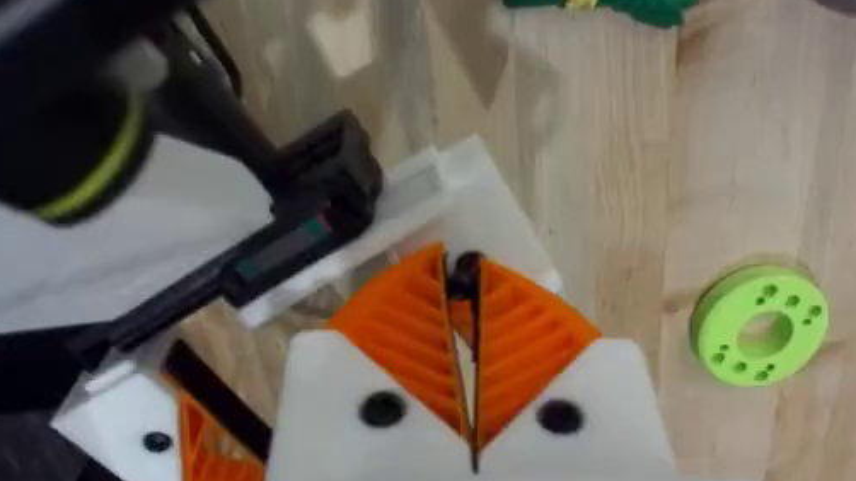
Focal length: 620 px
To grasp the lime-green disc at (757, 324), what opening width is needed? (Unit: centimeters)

Maybe 8.8 cm.

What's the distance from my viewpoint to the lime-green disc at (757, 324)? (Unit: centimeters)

About 43.3 cm.

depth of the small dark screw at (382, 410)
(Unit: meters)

Depth: 0.138 m.

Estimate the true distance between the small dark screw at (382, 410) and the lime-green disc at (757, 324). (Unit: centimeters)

About 37.0 cm, straight-line.

